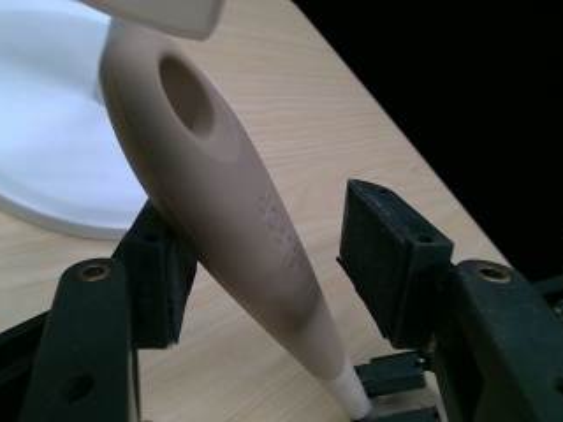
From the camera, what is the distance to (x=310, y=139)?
1.290 ft

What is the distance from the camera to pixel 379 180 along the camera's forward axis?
0.428m

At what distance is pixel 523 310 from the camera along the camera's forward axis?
0.222ft

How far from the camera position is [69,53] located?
251mm

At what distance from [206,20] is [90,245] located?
12.9cm

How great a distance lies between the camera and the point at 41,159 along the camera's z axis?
0.645 feet

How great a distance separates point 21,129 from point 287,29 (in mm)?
421

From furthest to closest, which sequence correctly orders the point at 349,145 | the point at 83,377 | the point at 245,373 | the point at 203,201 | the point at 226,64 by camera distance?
1. the point at 349,145
2. the point at 226,64
3. the point at 245,373
4. the point at 203,201
5. the point at 83,377

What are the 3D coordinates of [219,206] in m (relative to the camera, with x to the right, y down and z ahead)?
(-0.013, -0.001, 0.081)

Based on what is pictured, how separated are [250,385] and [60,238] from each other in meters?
0.129

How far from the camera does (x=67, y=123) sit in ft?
0.718

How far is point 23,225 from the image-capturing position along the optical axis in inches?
7.17

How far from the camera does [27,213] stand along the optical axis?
180 millimetres

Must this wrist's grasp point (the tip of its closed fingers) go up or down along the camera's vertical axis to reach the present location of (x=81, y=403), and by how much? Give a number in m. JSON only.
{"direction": "down", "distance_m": 0.022}

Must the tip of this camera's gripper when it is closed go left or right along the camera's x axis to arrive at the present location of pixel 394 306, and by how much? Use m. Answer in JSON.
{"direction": "right", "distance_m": 0.026}

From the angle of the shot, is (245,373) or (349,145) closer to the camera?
(245,373)

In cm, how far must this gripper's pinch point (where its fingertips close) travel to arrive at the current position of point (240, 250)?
2.8

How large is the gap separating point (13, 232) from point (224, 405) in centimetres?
13.7

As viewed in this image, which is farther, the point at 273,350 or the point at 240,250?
the point at 273,350

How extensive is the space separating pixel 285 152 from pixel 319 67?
21.6 cm

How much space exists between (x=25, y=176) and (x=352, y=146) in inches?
13.16

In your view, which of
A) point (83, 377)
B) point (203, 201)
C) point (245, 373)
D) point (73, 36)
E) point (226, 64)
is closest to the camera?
point (83, 377)

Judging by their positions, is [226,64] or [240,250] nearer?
[240,250]

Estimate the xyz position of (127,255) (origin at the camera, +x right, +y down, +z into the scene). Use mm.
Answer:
(-32, 9, 77)

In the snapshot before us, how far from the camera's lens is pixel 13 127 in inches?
7.77

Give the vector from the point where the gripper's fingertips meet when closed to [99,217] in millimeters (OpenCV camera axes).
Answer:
(-97, 1, 85)

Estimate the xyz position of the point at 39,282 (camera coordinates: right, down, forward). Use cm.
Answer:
(-11.6, 3.4, 17.2)
